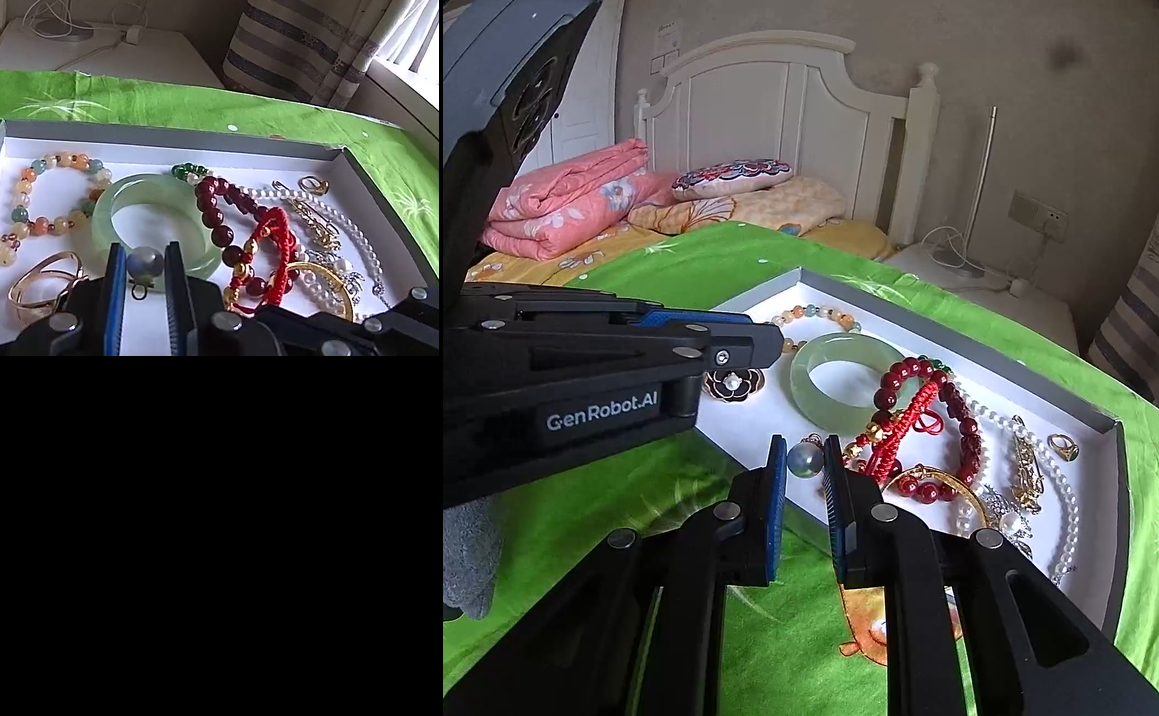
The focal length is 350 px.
Straight-line distance, the grey pearl at (145, 261) to the surface at (435, 95): 70 centimetres.
The photo places the surface at (435, 95) at a depth of 61 centimetres.
The estimated depth of the grey pearl at (145, 261) from the camera is 12 centimetres.
Of the two, the surface at (230, 137) and the surface at (409, 213), the one nearest the camera is the surface at (230, 137).
The distance between the lens and the surface at (250, 103) is 40 centimetres.
